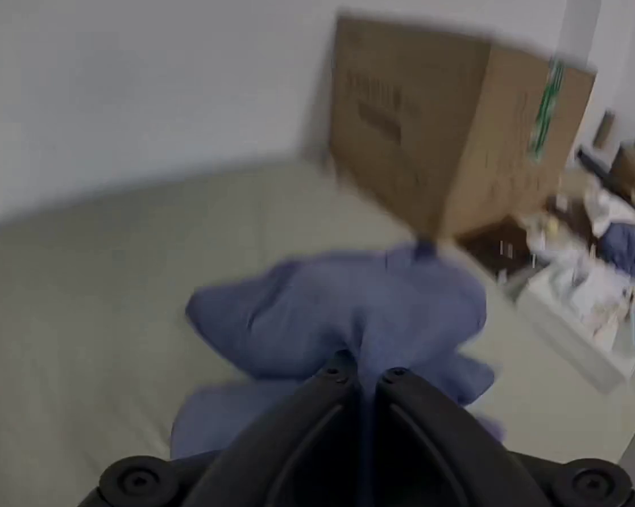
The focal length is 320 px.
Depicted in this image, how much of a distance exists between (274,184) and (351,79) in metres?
0.37

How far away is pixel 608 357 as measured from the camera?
391 mm

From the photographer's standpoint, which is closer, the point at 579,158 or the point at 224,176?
the point at 224,176

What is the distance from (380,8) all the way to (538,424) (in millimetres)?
1210

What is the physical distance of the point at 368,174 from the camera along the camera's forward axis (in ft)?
2.75

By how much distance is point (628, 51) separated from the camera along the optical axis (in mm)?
1238

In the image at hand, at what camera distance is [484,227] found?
77.6 centimetres

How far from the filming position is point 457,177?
589 millimetres

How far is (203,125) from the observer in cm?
90.0

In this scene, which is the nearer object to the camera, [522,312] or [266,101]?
[522,312]

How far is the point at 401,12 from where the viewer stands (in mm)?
888

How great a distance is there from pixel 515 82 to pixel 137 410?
87.3 centimetres

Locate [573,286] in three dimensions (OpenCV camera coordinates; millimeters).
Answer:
(513, 84, 515)

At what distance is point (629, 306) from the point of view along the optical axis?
0.48 metres

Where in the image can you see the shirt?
(340, 308)

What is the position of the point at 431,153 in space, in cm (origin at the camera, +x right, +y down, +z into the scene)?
(22.8, -20.2, 60.3)

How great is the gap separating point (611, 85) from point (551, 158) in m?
1.83

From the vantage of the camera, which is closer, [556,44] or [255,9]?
[255,9]
